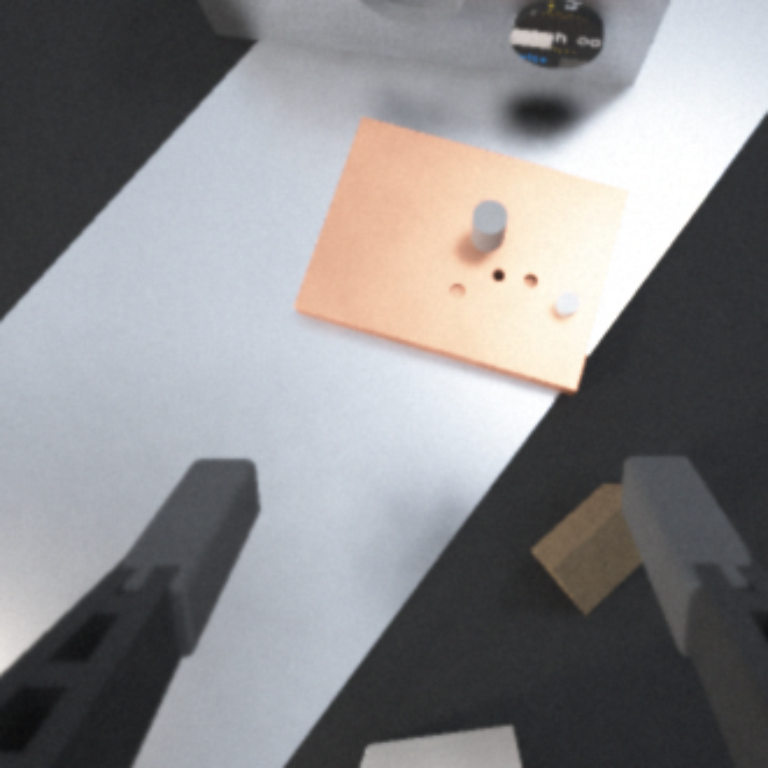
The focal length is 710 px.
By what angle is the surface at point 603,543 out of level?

Approx. 65 degrees.

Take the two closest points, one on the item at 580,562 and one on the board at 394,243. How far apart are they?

Approx. 42 mm.

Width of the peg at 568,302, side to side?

Approx. 10 mm.

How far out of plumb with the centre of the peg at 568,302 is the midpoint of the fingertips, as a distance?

Approx. 95 mm.

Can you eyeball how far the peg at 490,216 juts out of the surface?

Approx. 25 mm.

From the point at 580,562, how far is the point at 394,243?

Approx. 161 mm.

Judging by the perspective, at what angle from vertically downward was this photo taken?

Approx. 10 degrees.

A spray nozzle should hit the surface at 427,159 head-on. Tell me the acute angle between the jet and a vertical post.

Approx. 0 degrees.

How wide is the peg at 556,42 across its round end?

Approx. 42 mm.

